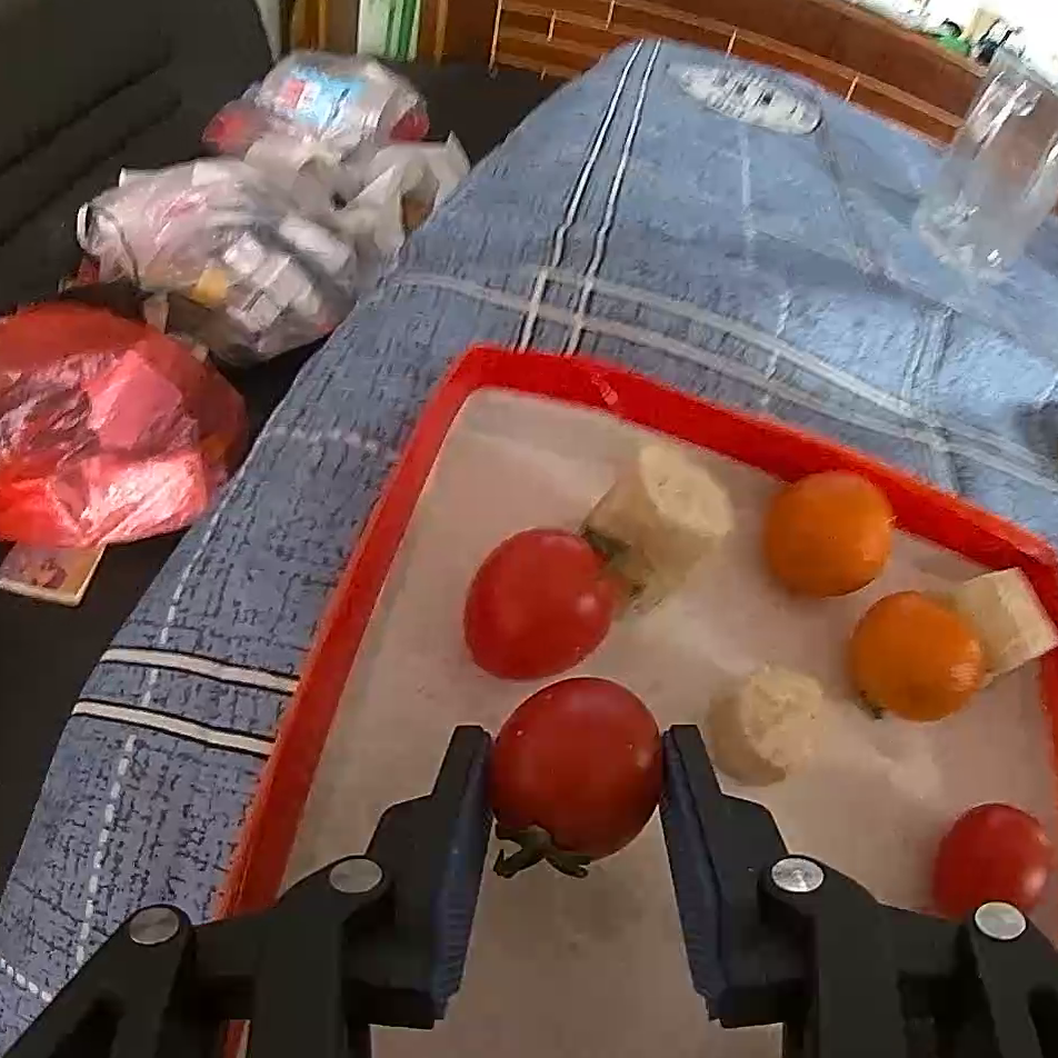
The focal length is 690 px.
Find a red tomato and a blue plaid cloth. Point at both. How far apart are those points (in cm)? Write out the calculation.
Red tomato: at (575, 786), depth ≈ 10.2 cm
Blue plaid cloth: at (665, 208), depth ≈ 29.4 cm
Gap in the image plane ≈ 21.1 cm
Depth gap = 29.4 − 10.2 = 19.2 cm
Straight-line distance = √(gap in the image plane² + depth gap²) = √(21.1² + 19.2²) = 28.5 cm
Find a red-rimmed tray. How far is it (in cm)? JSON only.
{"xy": [719, 419], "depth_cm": 17.9}
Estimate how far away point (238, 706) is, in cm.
13.3
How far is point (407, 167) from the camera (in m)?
0.695
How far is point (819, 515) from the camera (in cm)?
16.7
